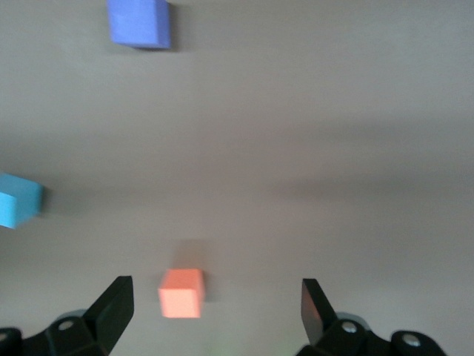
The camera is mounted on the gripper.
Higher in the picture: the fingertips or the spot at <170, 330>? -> In the picture, the fingertips appear higher than the spot at <170, 330>.
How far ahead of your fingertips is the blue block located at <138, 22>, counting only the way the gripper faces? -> It's 22.5 centimetres.
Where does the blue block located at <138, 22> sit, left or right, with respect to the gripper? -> Looks like left.
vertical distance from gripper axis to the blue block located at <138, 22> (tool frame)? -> Just 23.3 centimetres up.
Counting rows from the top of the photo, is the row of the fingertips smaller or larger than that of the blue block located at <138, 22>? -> The row number is larger for the fingertips.
